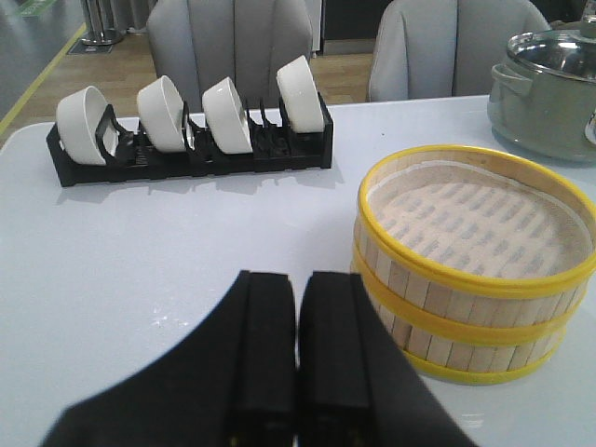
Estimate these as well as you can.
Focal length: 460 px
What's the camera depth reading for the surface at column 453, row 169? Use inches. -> 20 inches
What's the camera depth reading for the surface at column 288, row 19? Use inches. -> 52 inches
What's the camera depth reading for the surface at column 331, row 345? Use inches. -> 3 inches
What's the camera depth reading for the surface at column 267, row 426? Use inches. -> 3 inches
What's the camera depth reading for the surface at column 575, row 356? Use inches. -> 17 inches
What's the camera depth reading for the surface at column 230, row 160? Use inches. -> 27 inches
